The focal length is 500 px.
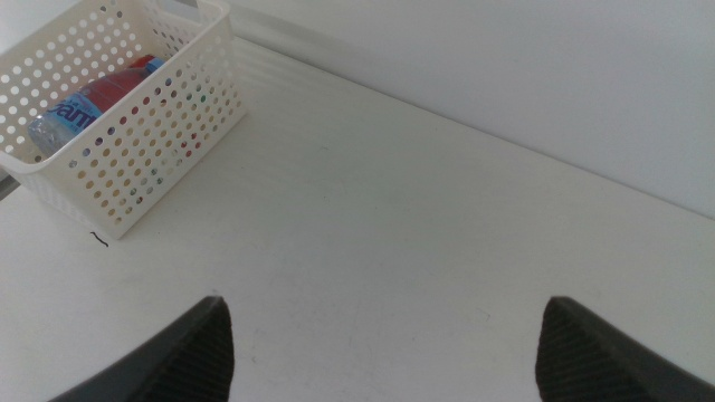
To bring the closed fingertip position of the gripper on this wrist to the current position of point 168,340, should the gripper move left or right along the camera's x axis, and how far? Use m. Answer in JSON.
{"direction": "left", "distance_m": 0.041}

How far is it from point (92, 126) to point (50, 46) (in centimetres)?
19.9

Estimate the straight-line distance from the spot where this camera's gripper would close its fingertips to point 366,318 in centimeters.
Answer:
37.5

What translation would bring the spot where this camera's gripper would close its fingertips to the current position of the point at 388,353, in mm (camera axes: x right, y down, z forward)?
(21, 108, 345)

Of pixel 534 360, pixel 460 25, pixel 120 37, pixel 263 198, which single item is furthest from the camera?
pixel 120 37

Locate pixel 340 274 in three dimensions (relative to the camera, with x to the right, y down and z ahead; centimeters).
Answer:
(-1.8, 7.5, 51.5)

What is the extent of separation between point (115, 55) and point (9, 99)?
135mm

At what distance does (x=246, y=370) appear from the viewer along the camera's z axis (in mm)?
464

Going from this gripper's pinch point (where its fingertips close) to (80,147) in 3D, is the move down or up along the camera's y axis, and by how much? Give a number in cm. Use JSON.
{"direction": "up", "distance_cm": 7.8}

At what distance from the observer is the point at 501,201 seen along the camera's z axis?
0.56 m

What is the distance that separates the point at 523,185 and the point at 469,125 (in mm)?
110

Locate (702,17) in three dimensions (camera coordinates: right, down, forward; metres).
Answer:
(0.264, -0.141, 0.388)

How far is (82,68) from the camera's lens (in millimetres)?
604

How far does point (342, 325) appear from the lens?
18.98 inches

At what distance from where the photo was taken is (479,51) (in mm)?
538

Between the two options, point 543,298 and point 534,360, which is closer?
point 534,360

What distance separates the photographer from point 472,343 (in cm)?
46.3

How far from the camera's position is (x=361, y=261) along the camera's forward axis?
522 millimetres

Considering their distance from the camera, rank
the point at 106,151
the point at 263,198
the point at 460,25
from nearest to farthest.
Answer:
the point at 106,151 → the point at 460,25 → the point at 263,198

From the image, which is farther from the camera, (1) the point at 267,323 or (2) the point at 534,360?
(1) the point at 267,323

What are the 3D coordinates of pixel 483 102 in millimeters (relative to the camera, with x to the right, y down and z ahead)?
(145, -114, 588)

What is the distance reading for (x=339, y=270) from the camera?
517mm

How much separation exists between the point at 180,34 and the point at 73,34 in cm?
11.7

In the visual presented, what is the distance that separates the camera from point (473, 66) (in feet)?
1.83

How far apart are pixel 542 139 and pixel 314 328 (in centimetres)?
33.0

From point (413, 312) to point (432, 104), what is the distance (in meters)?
0.28

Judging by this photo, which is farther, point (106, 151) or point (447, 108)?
point (447, 108)
